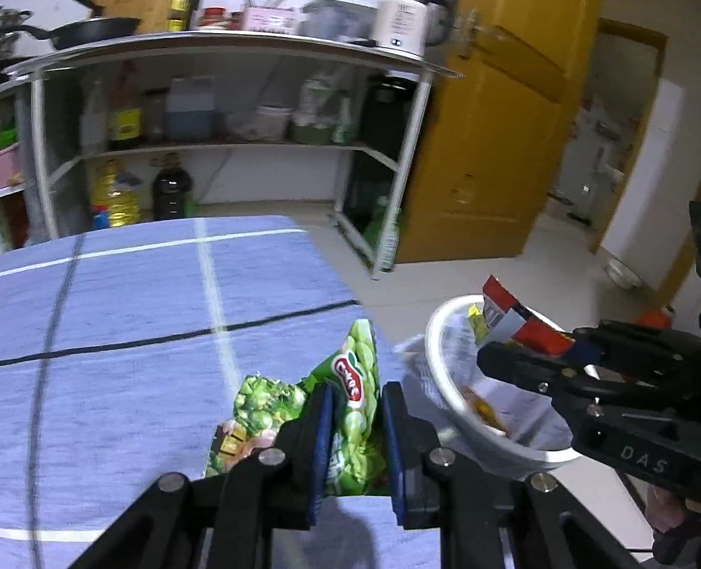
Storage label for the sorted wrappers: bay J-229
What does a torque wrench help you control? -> It helps you control how tightly a bolt or nut is turned.
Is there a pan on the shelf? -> Yes, a dark pan sits on top of the shelf at the left.
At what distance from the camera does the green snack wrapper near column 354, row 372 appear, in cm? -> 10.7
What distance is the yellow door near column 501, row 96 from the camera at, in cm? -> 96.8
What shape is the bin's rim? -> Round
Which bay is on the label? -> Bay J-229
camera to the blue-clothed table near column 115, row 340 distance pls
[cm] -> 22.6
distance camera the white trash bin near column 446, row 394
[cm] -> 27.9
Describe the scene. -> Black gripper jaws hold a crumpled snack wrapper over a table with a blue checked cloth. Another black gripper on the right holds a red wrapper by a lined bin. Behind them are a shelf rack with bottles and kitchen items and an open wooden door.
